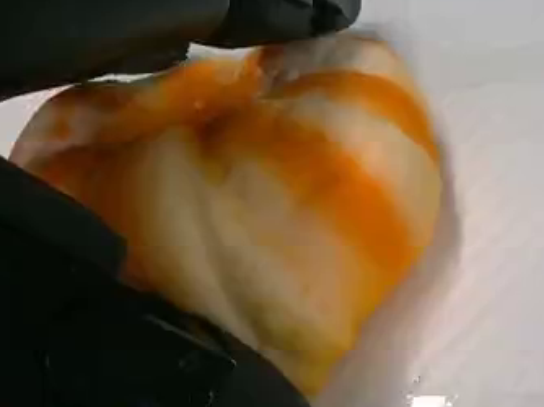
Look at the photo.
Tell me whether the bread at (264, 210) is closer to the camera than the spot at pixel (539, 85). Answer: yes
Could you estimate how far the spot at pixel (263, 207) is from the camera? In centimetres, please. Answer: 11.7 cm
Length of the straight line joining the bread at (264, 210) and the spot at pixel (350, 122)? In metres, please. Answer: 0.025 m
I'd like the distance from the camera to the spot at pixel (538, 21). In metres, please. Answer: 0.170 m
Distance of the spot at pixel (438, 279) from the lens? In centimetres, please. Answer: 13.7 cm
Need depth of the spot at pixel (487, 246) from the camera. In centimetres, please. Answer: 13.7 cm
